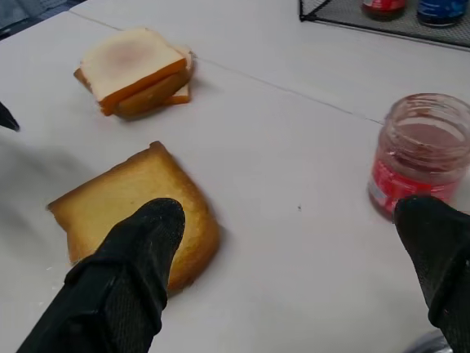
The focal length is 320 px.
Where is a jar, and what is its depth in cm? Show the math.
Position in the image: (421, 153)
Edges: (378, 141), (465, 172)
Span in pixels = √((465 − 378)² + (172 − 141)²) = 92 px
Actual span ≈ 5.8 cm
Depth = focal length × actual span ÷ span in pixels = 320 × 5.8 ÷ 92 = 20.2 cm
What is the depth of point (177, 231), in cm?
9.6
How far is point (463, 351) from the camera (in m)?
0.069
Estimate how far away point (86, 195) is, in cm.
27.1
